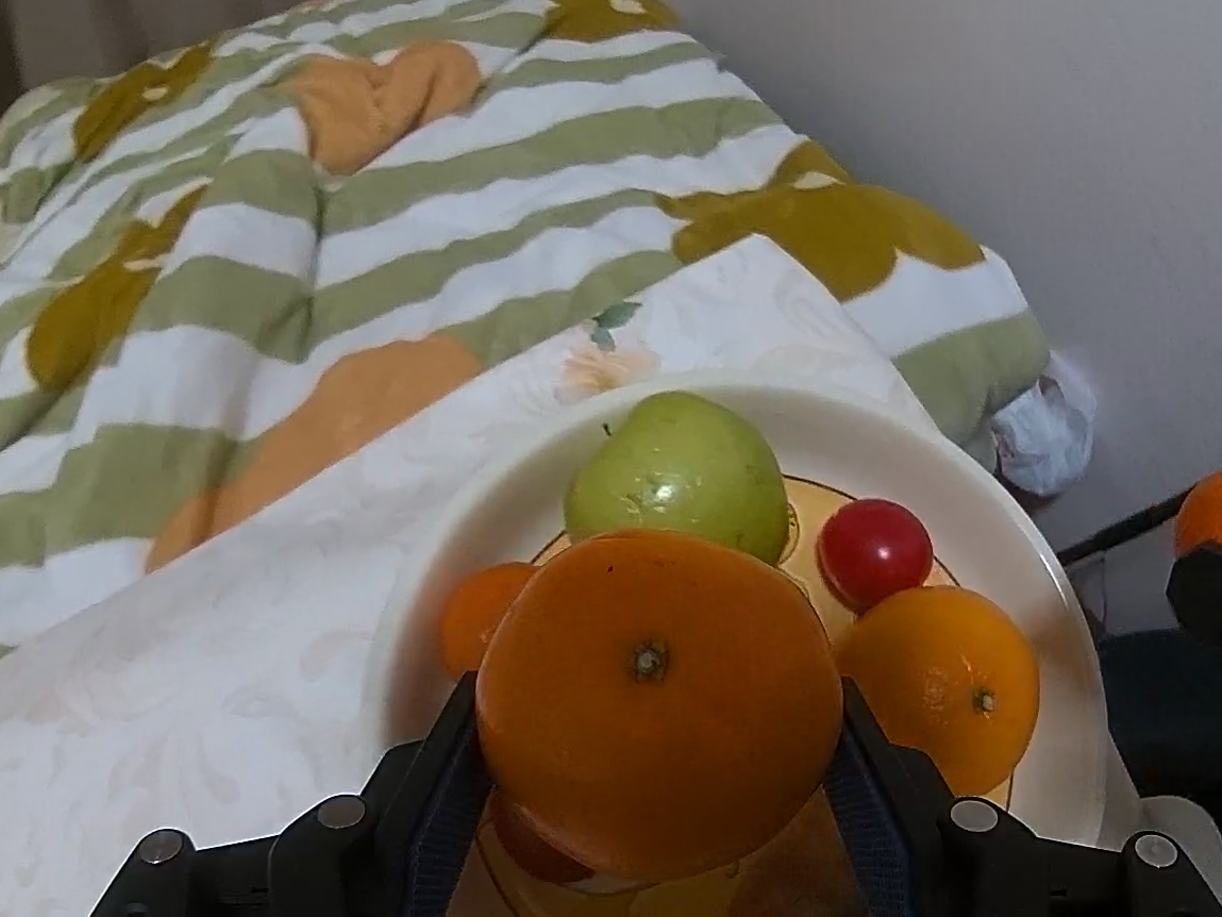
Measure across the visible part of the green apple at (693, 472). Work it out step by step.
Real size ≈ 4.7 cm
Endpoints: (589, 460), (784, 484)
Size in the image = sqrt((784 - 589)^2 + (484 - 460)^2) = 196 px
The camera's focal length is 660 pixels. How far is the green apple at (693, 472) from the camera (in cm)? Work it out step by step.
Depth = focal length * real size / size in the image = 660 * 4.7 / 196 = 15.8 cm
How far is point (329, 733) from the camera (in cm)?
15.8
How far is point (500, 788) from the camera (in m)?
0.090
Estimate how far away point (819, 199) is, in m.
0.418
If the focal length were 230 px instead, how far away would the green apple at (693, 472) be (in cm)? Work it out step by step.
Depth = focal length * real size / size in the image = 230 * 4.7 / 196 = 5.5 cm
